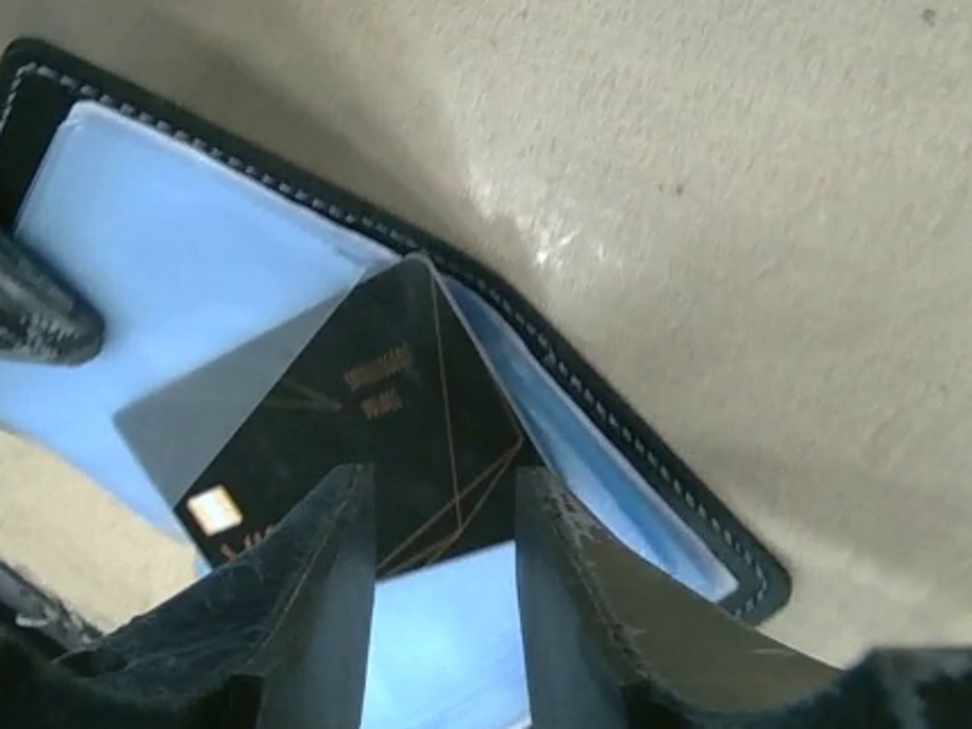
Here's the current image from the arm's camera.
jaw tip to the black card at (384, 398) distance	3.2 cm
